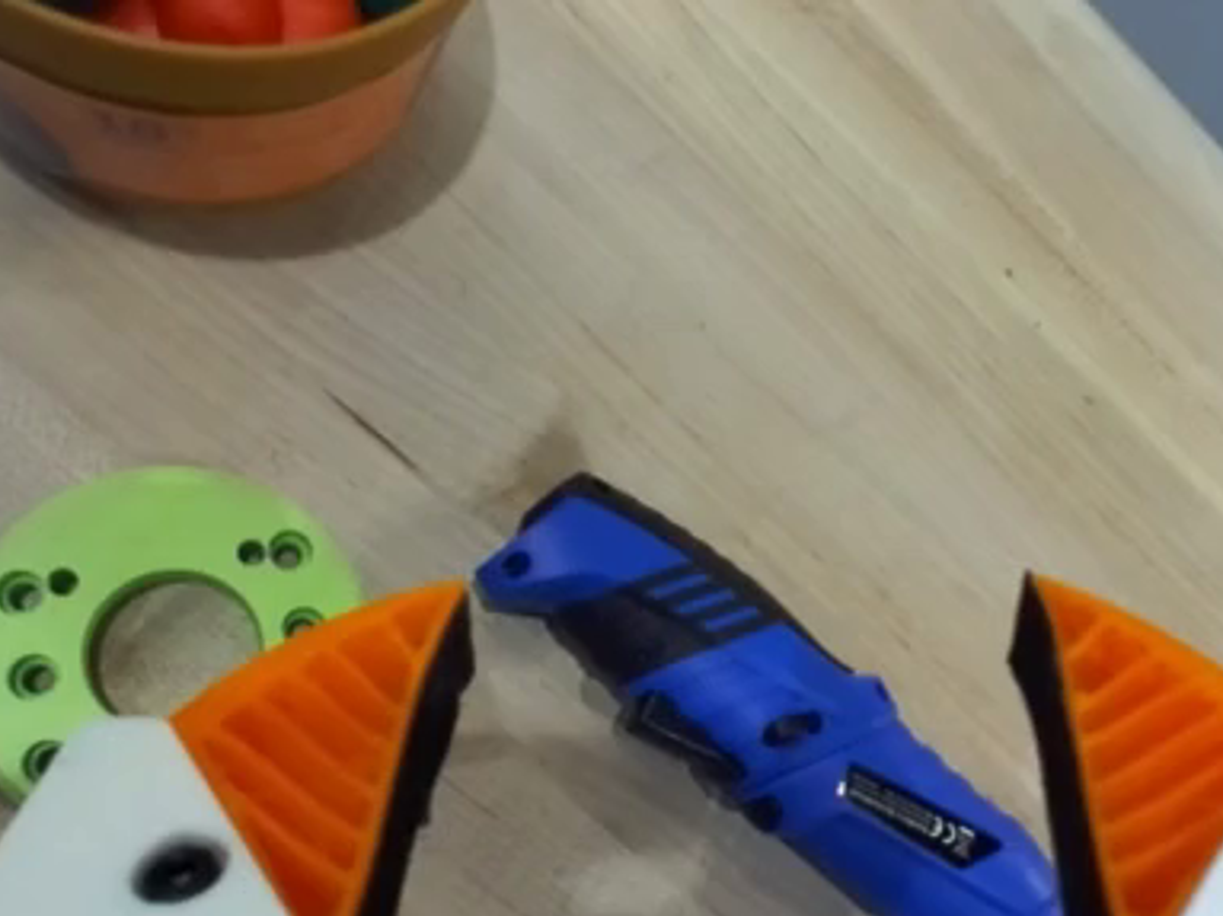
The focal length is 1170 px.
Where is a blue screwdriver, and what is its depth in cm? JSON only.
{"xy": [790, 770], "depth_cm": 29.0}
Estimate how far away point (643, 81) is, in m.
0.369
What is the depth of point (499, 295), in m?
0.337
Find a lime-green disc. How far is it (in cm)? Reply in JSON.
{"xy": [129, 608], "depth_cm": 28.5}
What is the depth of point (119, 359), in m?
0.295
